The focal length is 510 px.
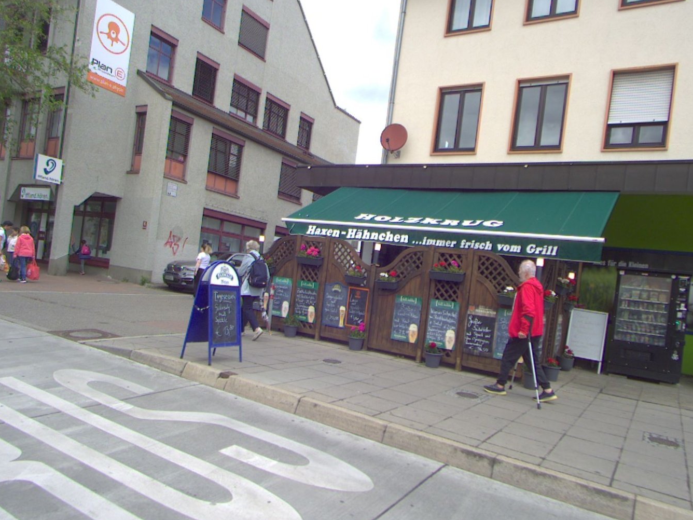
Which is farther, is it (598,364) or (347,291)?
(598,364)

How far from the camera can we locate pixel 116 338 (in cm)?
766

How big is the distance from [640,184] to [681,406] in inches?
143

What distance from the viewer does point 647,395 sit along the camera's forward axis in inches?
310

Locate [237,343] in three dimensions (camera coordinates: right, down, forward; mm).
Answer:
(-1413, 1053, 6601)

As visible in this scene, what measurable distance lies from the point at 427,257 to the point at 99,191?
1469cm

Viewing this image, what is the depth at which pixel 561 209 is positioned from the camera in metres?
8.84

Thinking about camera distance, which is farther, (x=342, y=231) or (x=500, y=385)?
(x=342, y=231)

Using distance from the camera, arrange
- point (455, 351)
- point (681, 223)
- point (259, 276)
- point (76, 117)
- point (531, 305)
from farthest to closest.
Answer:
1. point (76, 117)
2. point (681, 223)
3. point (259, 276)
4. point (455, 351)
5. point (531, 305)

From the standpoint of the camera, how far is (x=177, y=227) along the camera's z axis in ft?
65.4

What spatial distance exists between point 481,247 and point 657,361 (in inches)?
152

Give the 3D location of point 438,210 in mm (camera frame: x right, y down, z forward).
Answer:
(1741, -889, 9812)

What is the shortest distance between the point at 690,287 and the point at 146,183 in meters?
16.9

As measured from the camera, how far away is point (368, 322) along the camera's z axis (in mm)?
9030

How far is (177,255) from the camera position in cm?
2006

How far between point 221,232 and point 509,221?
15.9m

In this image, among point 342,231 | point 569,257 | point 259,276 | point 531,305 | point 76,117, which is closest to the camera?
point 531,305

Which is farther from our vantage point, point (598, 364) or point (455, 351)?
point (598, 364)

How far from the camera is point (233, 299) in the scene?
6.56 m

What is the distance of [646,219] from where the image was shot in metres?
10.7

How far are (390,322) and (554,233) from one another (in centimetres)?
296

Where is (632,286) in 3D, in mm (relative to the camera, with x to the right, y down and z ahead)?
(5229, 479, 9404)

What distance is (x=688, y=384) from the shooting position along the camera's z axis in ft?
30.6
